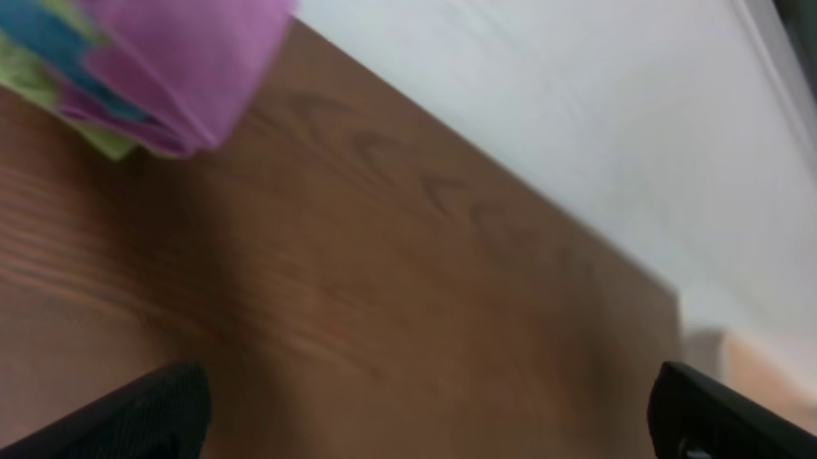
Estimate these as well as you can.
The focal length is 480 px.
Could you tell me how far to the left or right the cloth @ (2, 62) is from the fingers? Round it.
The lateral shift required before the jaws line up with the cloth @ (2, 62) is 29 cm left.
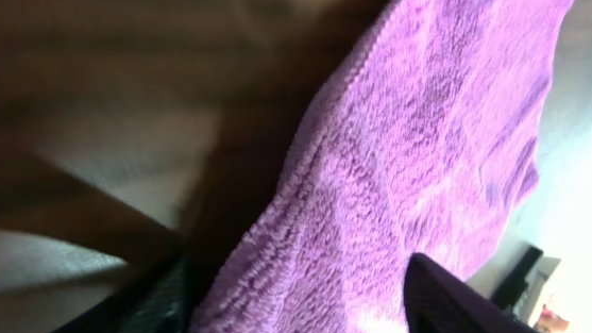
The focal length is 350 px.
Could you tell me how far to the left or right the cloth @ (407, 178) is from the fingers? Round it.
The lateral shift required before the jaws line up with the cloth @ (407, 178) is 5 cm right.
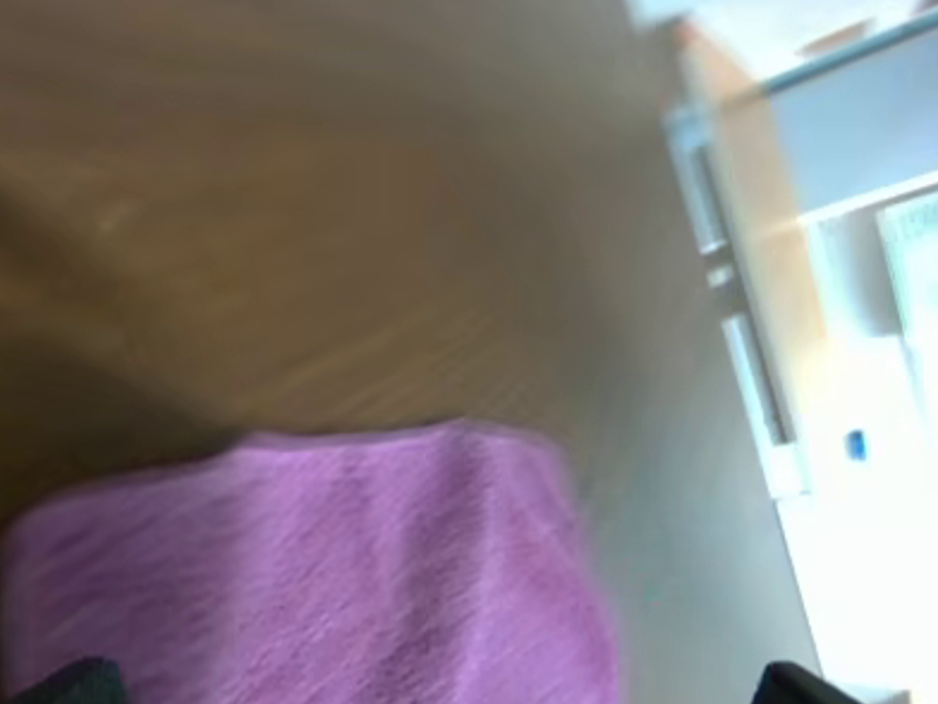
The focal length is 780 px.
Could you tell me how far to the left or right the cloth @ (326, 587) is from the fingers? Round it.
The lateral shift required before the jaws line up with the cloth @ (326, 587) is 3 cm left.
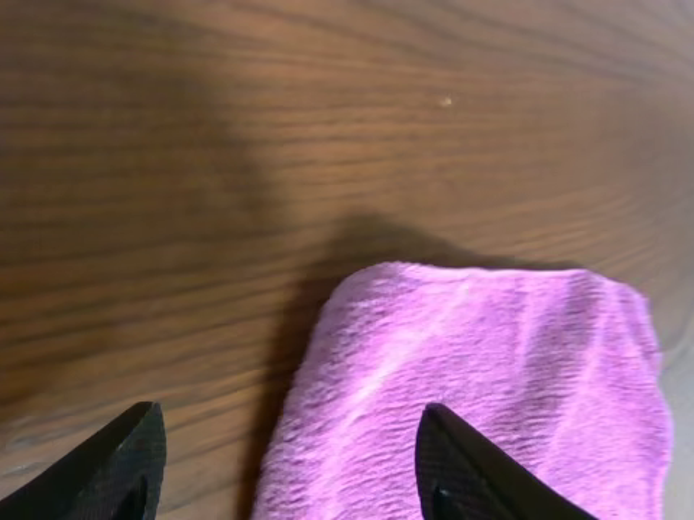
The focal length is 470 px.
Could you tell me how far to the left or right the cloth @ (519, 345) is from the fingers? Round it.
The lateral shift required before the jaws line up with the cloth @ (519, 345) is 11 cm right.
